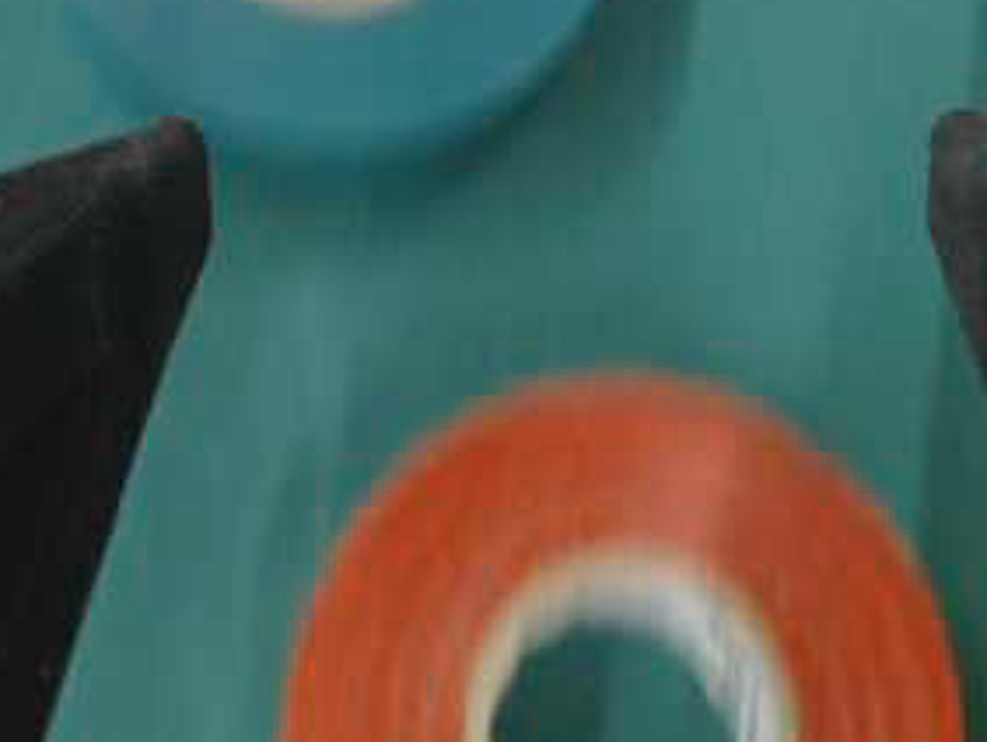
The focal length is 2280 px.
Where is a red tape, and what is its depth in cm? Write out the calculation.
Location: (390, 652)
Edges: (311, 600), (931, 595)
Size in pixels = √((931 − 311)² + (600 − 595)²) = 620 px
Physical size ≈ 6.9 cm
Distance = focal length × physical size / size in pixels = 2280 × 6.9 / 620 = 25.4 cm
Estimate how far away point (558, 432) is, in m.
0.256
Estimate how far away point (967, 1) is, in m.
0.306
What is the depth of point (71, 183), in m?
0.134
